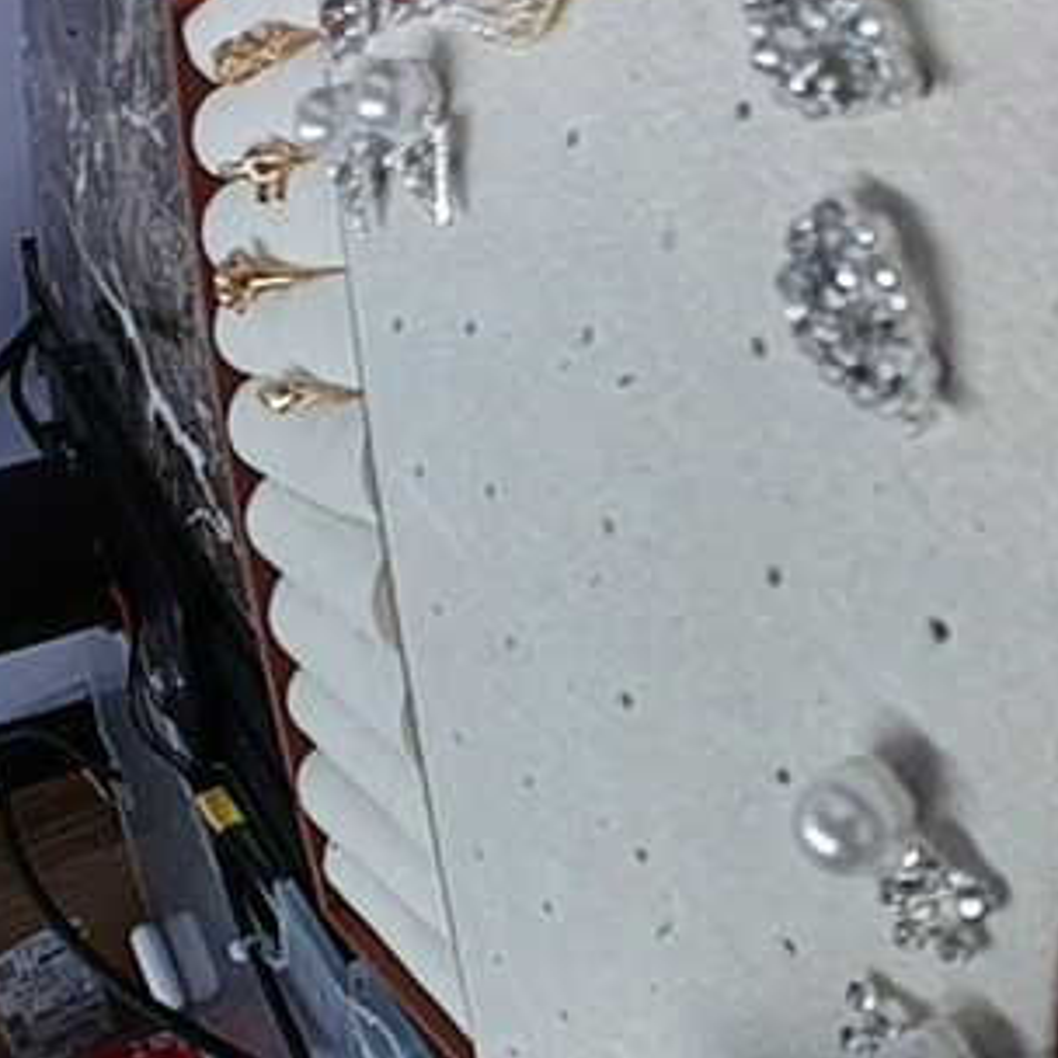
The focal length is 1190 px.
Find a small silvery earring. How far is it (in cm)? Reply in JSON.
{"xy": [861, 809], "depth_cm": 6.8}
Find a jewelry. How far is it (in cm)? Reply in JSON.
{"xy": [861, 321], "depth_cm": 5.8}
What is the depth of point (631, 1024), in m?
0.108
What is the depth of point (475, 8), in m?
0.078
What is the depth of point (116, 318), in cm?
33.8
